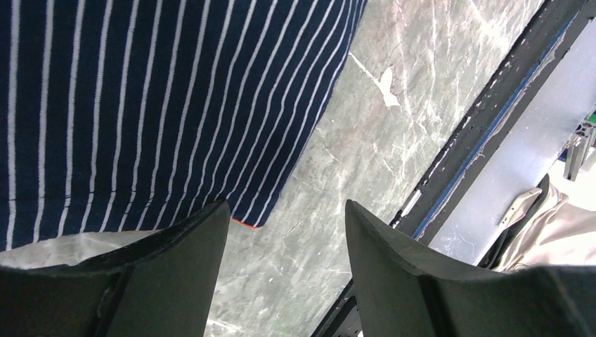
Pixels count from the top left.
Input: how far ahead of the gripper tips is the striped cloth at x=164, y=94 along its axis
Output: 1.0 cm
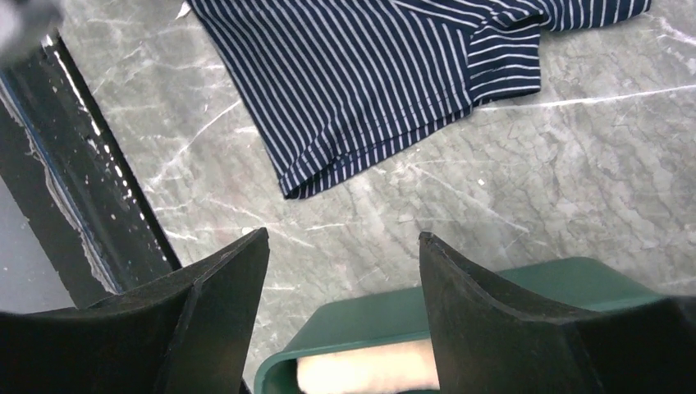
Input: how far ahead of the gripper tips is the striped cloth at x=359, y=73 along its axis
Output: 14.1 cm
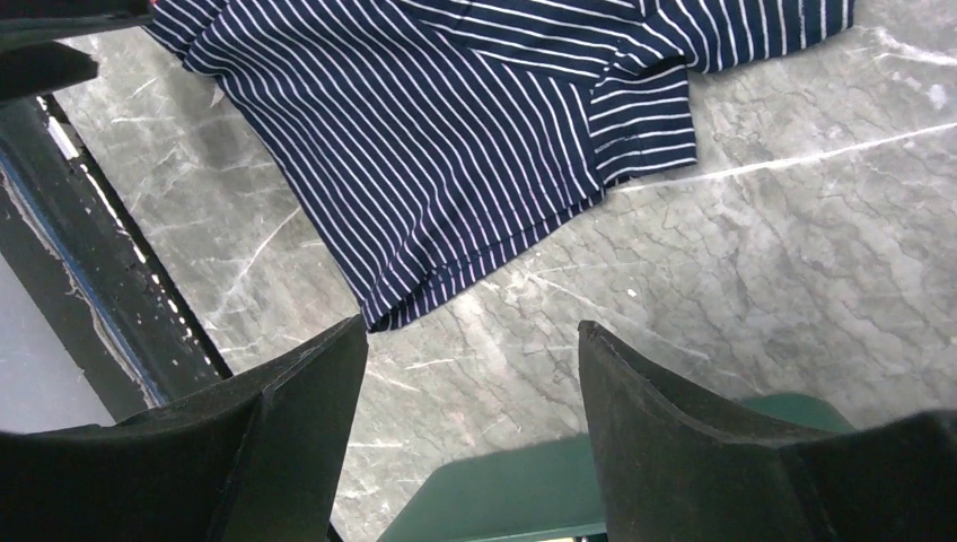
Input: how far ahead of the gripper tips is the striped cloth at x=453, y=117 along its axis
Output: 12.7 cm
